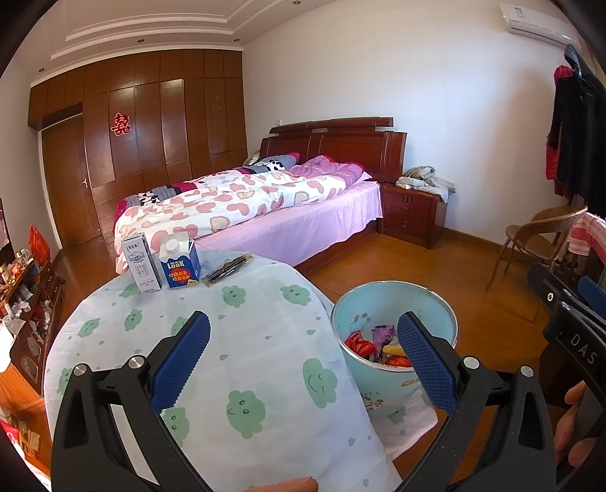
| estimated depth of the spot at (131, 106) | 2.14 m |
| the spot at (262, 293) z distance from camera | 0.42 m |
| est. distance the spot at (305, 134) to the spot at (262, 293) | 2.62 m |
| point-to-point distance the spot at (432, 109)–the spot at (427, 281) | 1.54 m |
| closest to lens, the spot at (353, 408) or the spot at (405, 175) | the spot at (353, 408) |
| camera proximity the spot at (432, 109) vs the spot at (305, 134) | the spot at (432, 109) |
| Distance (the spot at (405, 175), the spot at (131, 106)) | 3.58 m |
